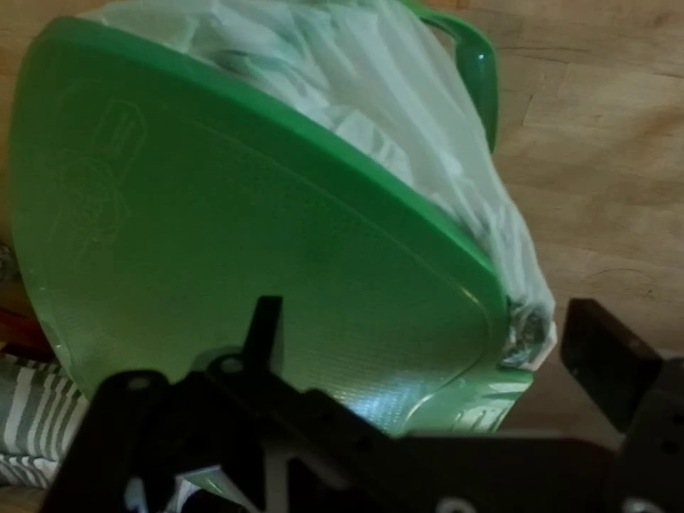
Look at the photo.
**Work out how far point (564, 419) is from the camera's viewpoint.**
Estimated at 22.4 in.

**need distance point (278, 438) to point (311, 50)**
It's about 4.6 in.

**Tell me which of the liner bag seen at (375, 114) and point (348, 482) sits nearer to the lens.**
Should be point (348, 482).

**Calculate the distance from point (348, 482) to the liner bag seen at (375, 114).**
It's about 4.4 in.

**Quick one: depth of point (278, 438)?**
It's about 3.6 in away.

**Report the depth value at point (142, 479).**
Its depth is about 3.4 in.

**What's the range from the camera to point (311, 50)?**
Somewhere near 6.3 in.

